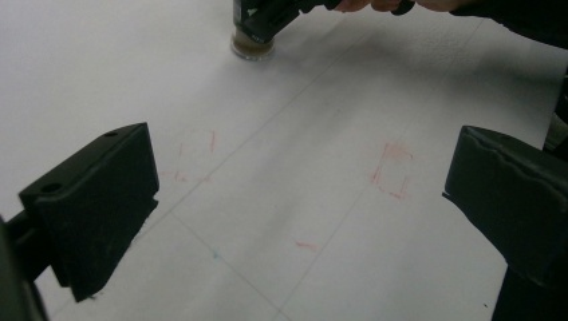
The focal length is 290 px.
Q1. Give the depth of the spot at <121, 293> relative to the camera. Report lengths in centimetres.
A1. 16.1 cm

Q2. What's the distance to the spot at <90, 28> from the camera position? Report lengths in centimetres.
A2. 26.1 cm

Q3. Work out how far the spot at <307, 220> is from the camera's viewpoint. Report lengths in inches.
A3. 7.8 in

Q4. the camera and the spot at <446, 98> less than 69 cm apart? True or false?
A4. true

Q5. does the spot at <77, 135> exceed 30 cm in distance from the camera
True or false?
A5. false

